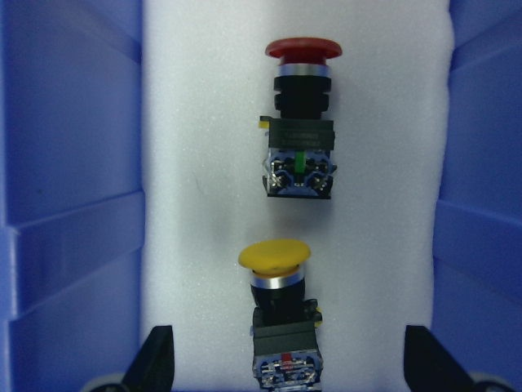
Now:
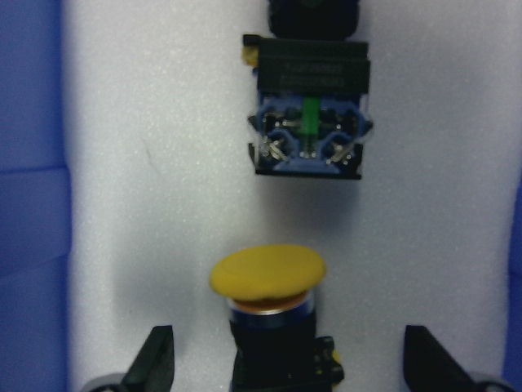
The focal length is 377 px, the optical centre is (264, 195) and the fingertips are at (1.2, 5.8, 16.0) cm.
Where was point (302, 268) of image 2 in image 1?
[295, 253]
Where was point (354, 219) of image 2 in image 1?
[330, 222]
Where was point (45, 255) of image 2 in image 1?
[127, 249]
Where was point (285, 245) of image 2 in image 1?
[285, 239]
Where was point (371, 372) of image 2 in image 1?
[343, 323]
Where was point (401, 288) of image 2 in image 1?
[362, 267]
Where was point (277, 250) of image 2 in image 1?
[280, 242]
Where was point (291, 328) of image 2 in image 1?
[289, 289]
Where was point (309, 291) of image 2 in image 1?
[300, 266]
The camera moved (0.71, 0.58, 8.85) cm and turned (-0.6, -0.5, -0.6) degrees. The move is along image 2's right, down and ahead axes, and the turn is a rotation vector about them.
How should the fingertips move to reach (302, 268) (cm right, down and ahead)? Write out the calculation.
Same point in image 1: (295, 253)
Lens distortion: small
Corrected for the turn = (295, 253) rotated by (0.6, 0.5, 0.6) degrees = (298, 249)
Shift in y = 249 - 268 = -19 px
Pixels from centre = 249 - 195 = 54 px
Depth = (focal length * move down - pixels from centre * move ahead) / shift = (377 * 0.58 - 54 * 8.85) / (-19) = (218.66 - 477.9) / (-19) = -259.24 / (-19) = 13.6 cm
Right of the camera = (x - centre x) * depth / focal length = (302 - 264) * 13.6 / 377 = 1.4 cm
Down from the camera = (y - centre y) * depth / focal length = (268 - 195) * 13.6 / 377 = 2.6 cm
Offset = (right, down, depth) - fingertips = (1.4, 2.6, 13.6) - (1.2, 5.8, 16.0) = (0.2, -3.2, -2.4) cm
Between the fingers? no
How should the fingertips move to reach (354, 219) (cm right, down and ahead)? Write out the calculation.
Same point in image 1: (330, 222)
Lens distortion: small
Corrected for the turn = (330, 222) rotated by (0.6, 0.5, 0.6) degrees = (333, 219)
Shift in x = 333 - 354 = -21 px
Pixels from centre = 333 - 264 = 69 px
Depth = (focal length * move right - pixels from centre * move ahead) / shift = (377 * 0.71 - 69 * 8.85) / (-21) = (267.67 - 610.65) / (-21) = -342.98 / (-21) = 16.3 cm
Right of the camera = (x - centre x) * depth / focal length = (354 - 264) * 16.3 / 377 = 3.9 cm
Down from the camera = (y - centre y) * depth / focal length = (219 - 195) * 16.3 / 377 = 1.0 cm
Offset = (right, down, depth) - fingertips = (3.9, 1.0, 16.3) - (1.2, 5.8, 16.0) = (2.7, -4.8, 0.3) cm
Between the fingers? no
